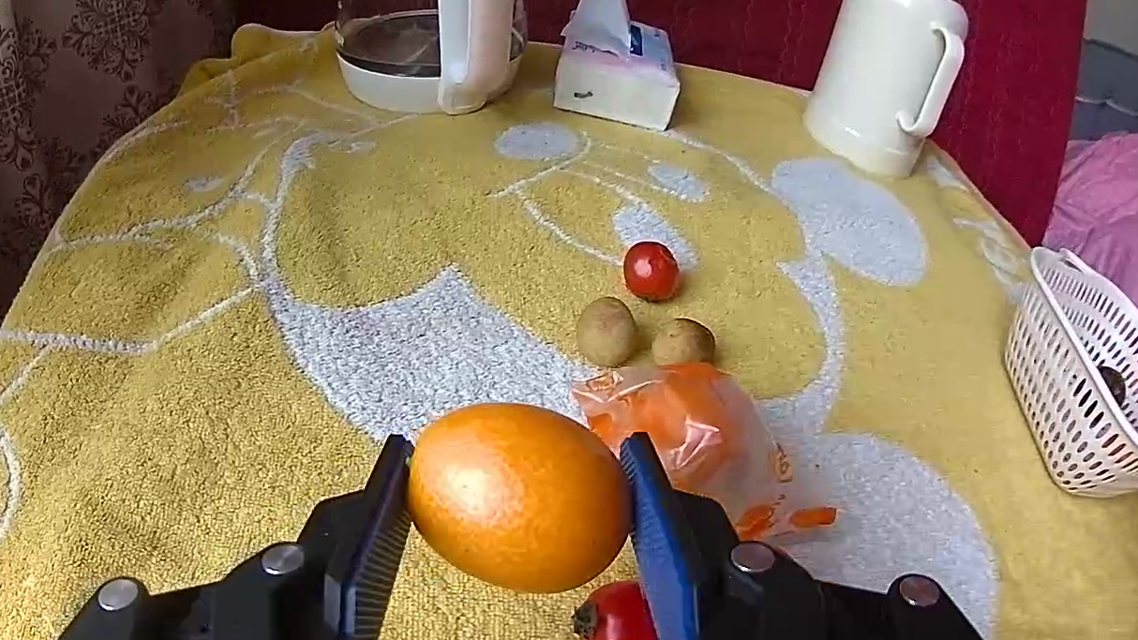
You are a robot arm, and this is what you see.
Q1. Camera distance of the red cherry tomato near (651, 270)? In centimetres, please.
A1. 27.1 centimetres.

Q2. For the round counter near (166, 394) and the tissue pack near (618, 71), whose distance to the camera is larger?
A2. The tissue pack.

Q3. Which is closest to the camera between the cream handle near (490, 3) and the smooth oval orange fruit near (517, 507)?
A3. The smooth oval orange fruit.

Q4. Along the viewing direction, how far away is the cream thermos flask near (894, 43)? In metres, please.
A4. 0.374 metres.

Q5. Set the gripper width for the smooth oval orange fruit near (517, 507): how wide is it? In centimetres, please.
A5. 4.1 centimetres.

